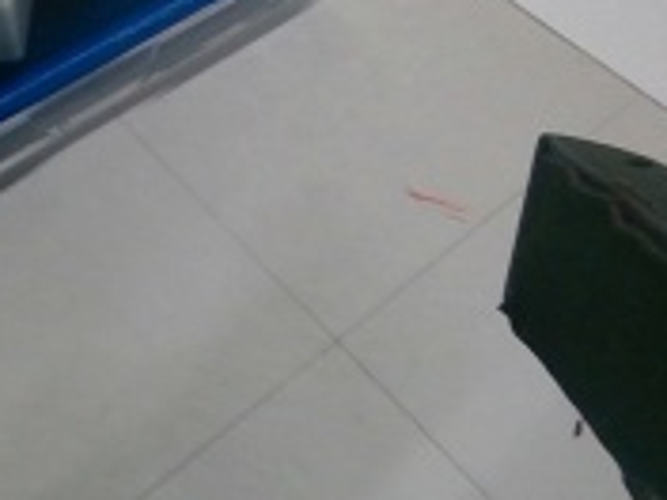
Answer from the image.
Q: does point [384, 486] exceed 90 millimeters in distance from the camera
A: Yes.
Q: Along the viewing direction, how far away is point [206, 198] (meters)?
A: 0.180
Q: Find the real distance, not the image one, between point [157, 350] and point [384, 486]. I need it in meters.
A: 0.050
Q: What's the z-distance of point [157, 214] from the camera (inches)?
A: 6.9
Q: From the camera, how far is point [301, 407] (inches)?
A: 6.3
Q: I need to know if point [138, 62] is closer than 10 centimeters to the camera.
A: No.
